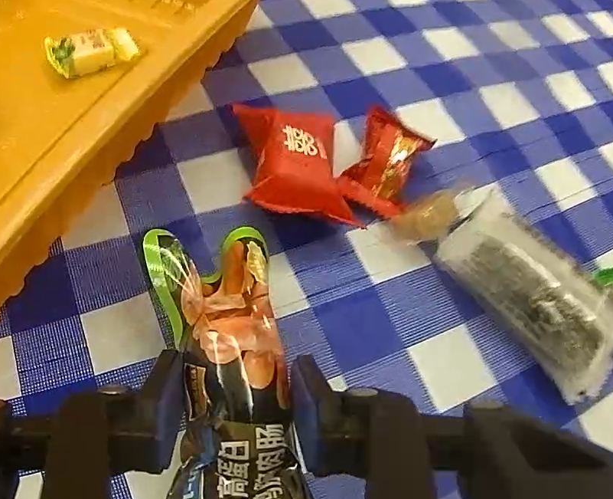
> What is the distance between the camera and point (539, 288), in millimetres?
approx. 208 millimetres
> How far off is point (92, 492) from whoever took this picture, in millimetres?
approx. 67 millimetres
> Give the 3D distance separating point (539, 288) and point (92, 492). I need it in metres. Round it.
approx. 0.18 metres
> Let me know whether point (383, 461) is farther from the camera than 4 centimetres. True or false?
true
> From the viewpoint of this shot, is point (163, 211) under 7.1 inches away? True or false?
false
